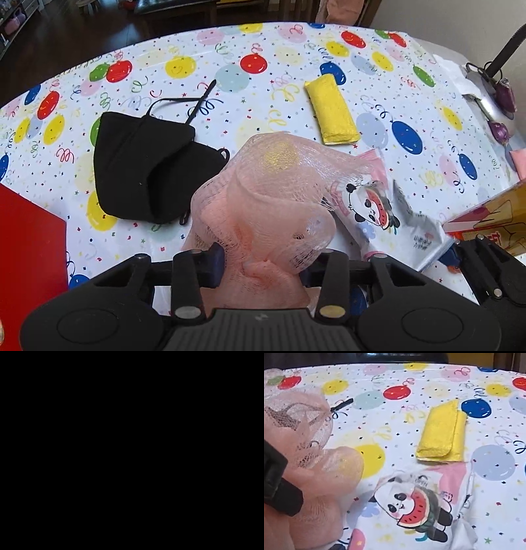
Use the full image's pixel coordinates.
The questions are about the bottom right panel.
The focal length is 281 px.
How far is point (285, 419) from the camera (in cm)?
13.7
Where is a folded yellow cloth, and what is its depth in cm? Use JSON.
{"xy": [442, 437], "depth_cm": 25.1}
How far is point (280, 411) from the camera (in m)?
0.14
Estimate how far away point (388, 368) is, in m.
0.41
